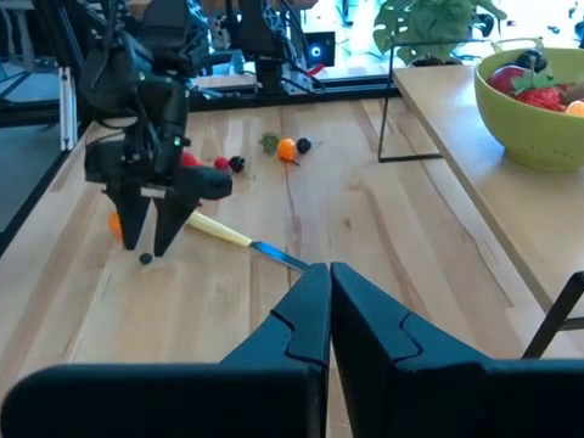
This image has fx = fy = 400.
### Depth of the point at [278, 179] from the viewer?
59.8 centimetres from the camera.

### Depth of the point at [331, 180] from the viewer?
58.9 centimetres from the camera.

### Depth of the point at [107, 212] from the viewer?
55.5 centimetres from the camera.

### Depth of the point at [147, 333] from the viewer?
40.2 centimetres from the camera.

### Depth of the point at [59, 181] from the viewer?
61.9 centimetres from the camera.

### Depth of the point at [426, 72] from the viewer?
51.5 centimetres from the camera.

